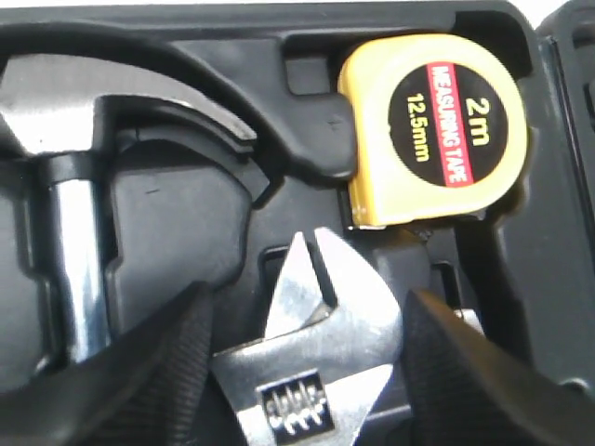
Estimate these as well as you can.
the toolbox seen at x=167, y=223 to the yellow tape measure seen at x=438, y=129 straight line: 0.085 meters.
